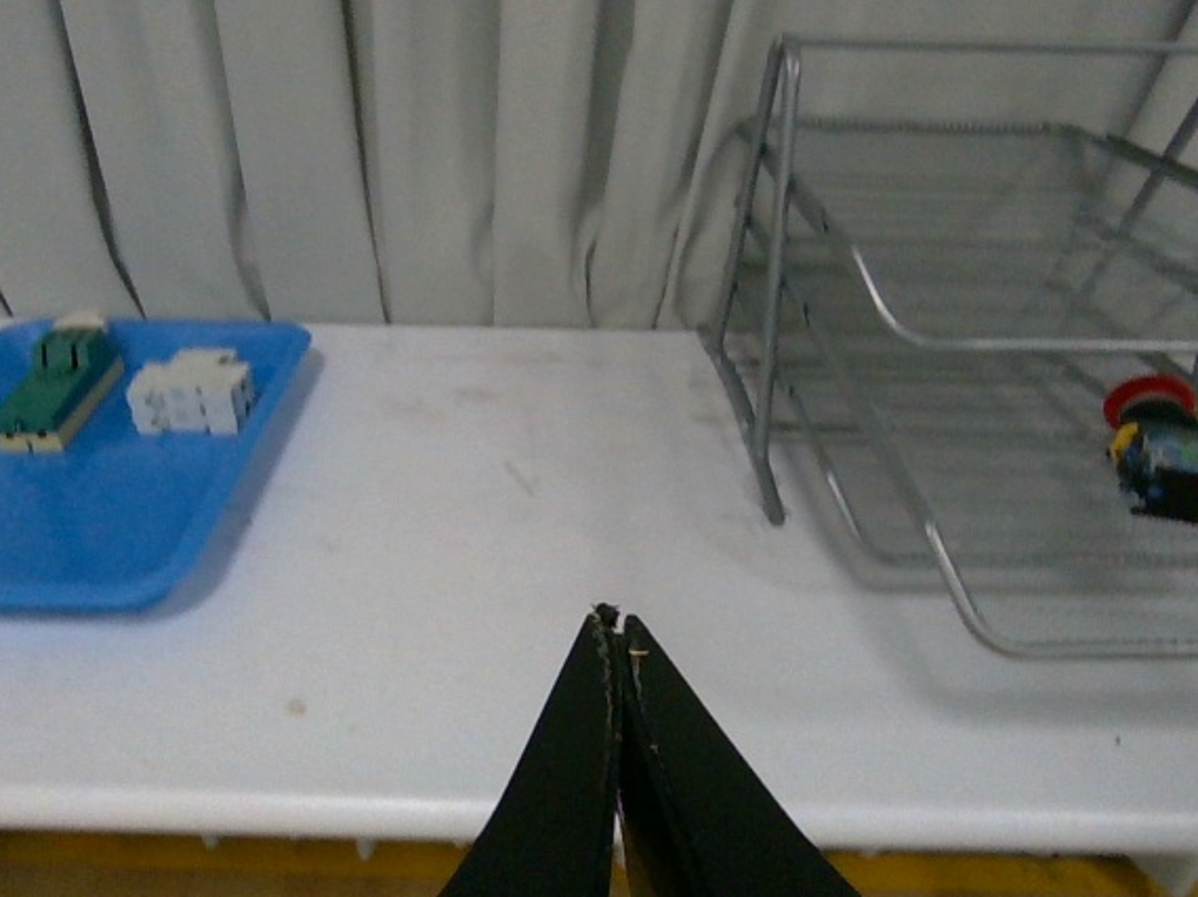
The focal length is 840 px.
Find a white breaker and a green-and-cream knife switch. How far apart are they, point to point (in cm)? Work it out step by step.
White breaker: pixel (192, 393), depth ≈ 58.4 cm
Green-and-cream knife switch: pixel (55, 381), depth ≈ 60.6 cm
Offset in the image plane ≈ 11.0 cm
Depth offset = 60.6 - 58.4 = 2.2 cm
Straight-line distance = √(offset in the image plane² + depth offset²) = √(11.0² + 2.2²) = 11.2 cm
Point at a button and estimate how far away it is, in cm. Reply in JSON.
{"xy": [1157, 448], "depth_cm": 37.7}
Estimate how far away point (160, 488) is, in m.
0.55
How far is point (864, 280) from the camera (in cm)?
40.7
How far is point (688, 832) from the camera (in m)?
0.07
